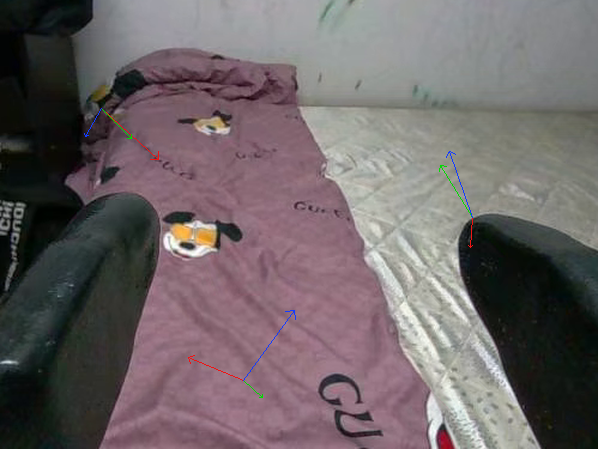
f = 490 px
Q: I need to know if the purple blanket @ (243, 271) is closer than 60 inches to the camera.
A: Yes.
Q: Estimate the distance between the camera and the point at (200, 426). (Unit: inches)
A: 17.5 inches.
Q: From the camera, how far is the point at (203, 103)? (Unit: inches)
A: 46.4 inches.
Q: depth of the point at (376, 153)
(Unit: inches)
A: 44.2 inches.
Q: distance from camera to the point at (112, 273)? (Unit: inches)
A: 2.9 inches.
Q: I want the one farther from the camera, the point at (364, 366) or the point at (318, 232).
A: The point at (318, 232).
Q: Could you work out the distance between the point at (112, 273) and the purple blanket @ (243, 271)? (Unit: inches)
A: 23.6 inches.
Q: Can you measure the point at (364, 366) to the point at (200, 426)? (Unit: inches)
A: 7.1 inches.
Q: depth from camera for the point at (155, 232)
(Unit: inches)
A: 3.9 inches.
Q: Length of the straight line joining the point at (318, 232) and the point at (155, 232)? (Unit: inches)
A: 26.0 inches.
